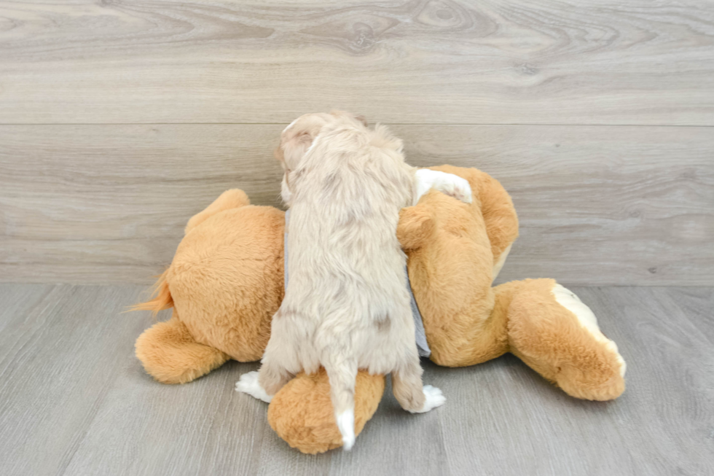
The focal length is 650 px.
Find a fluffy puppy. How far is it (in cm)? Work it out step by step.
Location: (347, 264)
Endpoints: (344, 445), (350, 115)
Apparent span = sqrt((350 - 344)^2 + (445 - 115)^2) = 330 px
True span ≈ 24.1 cm
Depth = focal length * true span / apparent span = 650 * 24.1 / 330 = 47.5 cm
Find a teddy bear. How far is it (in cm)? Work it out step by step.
Location: (439, 282)
Endpoints: (133, 307), (596, 318)
Apparent span = sqrt((596 - 133)^2 + (318 - 307)^2) = 463 px
True span ≈ 37.7 cm
Depth = focal length * true span / apparent span = 650 * 37.7 / 463 = 52.9 cm
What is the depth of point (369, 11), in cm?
55.9
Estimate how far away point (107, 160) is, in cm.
62.3
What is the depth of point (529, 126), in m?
0.60
